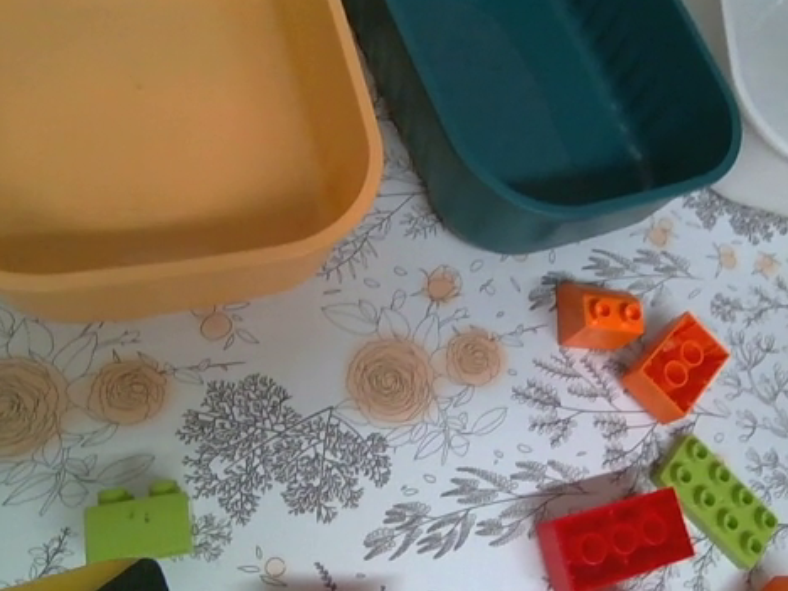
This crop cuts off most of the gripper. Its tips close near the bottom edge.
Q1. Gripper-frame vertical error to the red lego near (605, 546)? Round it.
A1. The gripper's vertical error to the red lego near (605, 546), expressed in its own frame, is 0.13 m down.

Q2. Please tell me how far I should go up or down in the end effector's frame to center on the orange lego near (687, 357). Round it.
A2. In the gripper frame, the vertical correction needed to align with the orange lego near (687, 357) is 0.08 m down.

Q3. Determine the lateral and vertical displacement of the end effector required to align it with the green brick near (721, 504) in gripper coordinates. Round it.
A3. The sideways and vertical offset from the gripper's axis to the green brick near (721, 504) is 0.12 m to the right and 0.14 m down.

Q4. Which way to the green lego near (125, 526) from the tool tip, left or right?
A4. Measured against the claw, the green lego near (125, 526) lies left.

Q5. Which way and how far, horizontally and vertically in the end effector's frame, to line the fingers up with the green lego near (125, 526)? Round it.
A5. In the gripper frame, pointing the fingers straight at the green lego near (125, 526) calls for a shift of 0.12 m to the left and 0.08 m down.

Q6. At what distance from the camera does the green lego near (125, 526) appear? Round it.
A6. From the lens, the green lego near (125, 526) is about 0.22 m away.

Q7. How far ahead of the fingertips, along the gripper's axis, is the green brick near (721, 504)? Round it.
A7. Ignoring sideways offset, the green brick near (721, 504) is ahead of the fingertips along the approach axis by 0.18 m.

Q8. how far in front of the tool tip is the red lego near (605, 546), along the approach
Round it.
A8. Depth-wise, along the approach, the red lego near (605, 546) lies in front of the fingers by 0.14 m.

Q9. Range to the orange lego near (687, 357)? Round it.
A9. The range from the camera to the orange lego near (687, 357) is 0.33 m.

